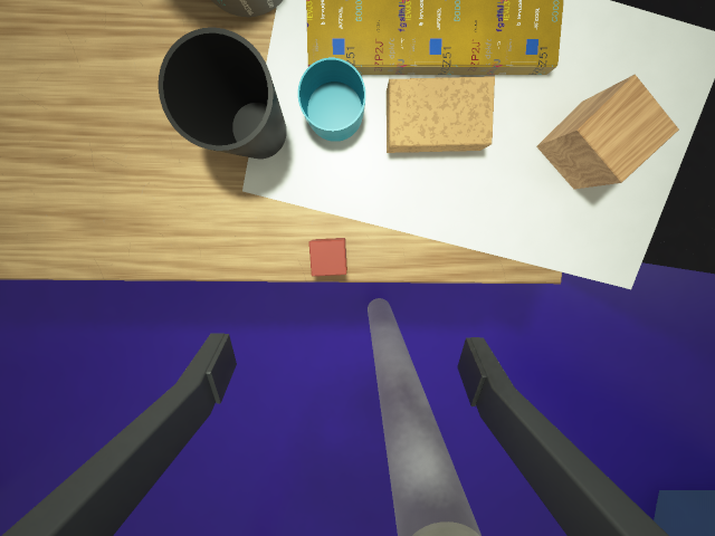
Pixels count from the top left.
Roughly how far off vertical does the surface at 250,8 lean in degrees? 4
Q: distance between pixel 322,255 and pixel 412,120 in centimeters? 13.1
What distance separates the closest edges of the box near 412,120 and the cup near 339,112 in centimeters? 1.9
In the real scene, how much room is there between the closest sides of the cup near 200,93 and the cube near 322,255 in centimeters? 7.7
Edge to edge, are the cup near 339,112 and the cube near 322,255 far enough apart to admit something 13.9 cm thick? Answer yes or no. no
